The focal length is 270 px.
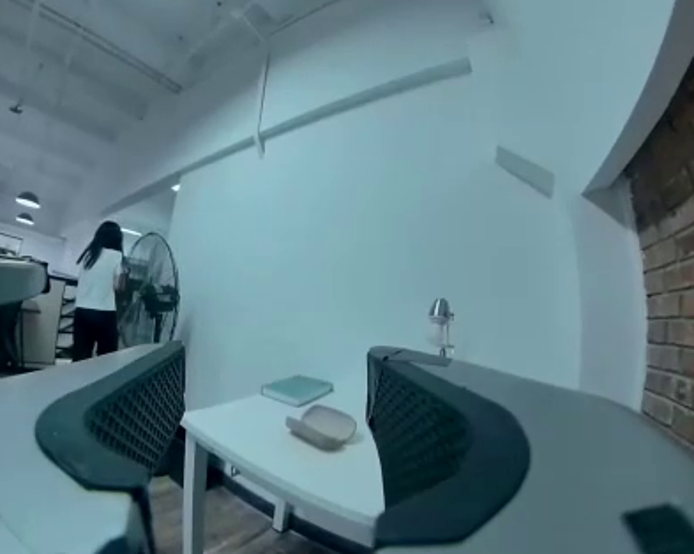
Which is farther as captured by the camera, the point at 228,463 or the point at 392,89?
the point at 392,89

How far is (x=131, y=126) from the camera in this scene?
9.052ft

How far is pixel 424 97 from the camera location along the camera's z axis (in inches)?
41.71

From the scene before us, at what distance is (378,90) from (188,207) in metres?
1.592

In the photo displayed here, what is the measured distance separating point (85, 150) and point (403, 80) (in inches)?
211.37

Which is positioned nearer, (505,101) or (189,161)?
(505,101)

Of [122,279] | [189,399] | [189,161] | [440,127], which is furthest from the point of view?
[189,161]

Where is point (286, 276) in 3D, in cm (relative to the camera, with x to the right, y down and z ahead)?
(-28.2, 0.1, 126.9)

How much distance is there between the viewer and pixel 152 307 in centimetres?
129.5

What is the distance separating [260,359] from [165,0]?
9.472 feet

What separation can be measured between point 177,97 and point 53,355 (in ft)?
10.263

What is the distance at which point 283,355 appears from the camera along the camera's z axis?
4.004 ft

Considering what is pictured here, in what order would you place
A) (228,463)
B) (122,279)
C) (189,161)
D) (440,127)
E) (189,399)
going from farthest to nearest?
1. (189,161)
2. (189,399)
3. (122,279)
4. (440,127)
5. (228,463)

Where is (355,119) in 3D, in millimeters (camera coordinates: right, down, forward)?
(78, -776, 1205)

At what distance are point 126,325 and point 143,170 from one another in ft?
6.699

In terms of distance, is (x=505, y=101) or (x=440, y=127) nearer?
(x=505, y=101)

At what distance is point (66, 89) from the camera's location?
1693mm

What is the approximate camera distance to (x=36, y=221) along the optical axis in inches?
141.22

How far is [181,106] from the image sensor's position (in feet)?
6.715

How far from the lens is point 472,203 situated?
3.150 feet

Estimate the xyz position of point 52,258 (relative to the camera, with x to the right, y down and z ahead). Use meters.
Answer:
(-6.777, -0.013, 3.922)

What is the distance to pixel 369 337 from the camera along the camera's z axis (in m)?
1.070

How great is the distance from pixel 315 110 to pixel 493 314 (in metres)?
1.250
